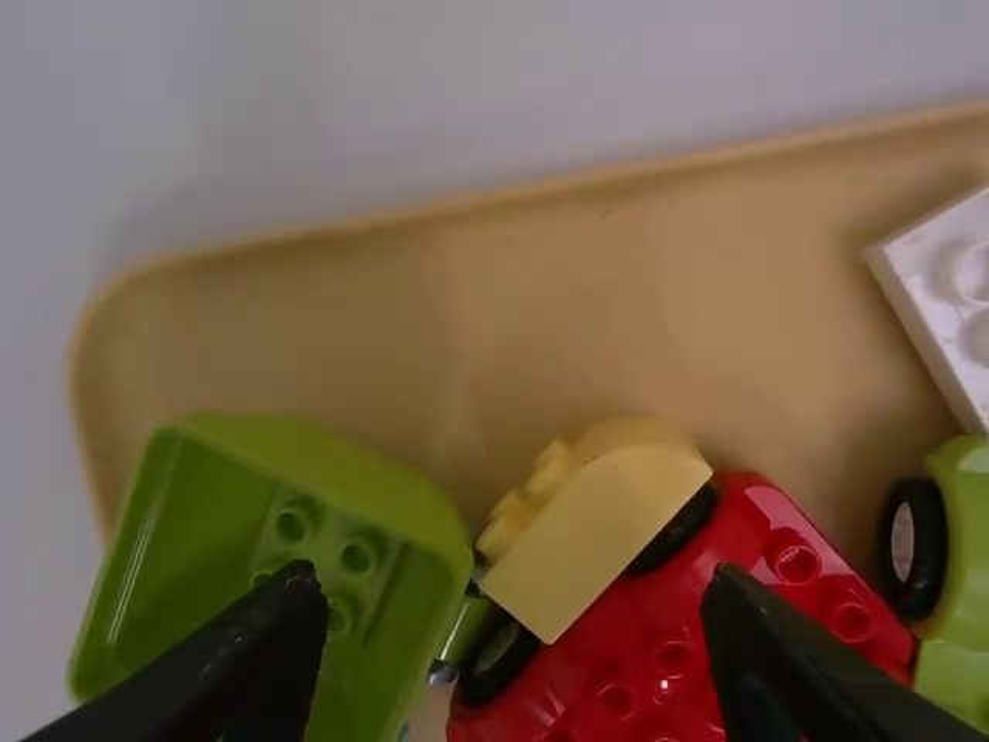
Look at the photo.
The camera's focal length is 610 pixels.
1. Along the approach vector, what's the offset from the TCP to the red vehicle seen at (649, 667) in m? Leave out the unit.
0.014
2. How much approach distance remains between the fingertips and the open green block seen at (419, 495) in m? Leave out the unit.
0.034
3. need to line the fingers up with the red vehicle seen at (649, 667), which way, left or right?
right
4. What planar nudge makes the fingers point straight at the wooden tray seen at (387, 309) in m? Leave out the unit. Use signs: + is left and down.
(+0.030, -0.023)
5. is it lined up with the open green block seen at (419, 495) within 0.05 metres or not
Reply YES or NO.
YES.
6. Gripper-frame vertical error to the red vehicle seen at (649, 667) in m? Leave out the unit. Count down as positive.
+0.035
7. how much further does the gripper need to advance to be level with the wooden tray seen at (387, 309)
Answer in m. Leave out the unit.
0.069
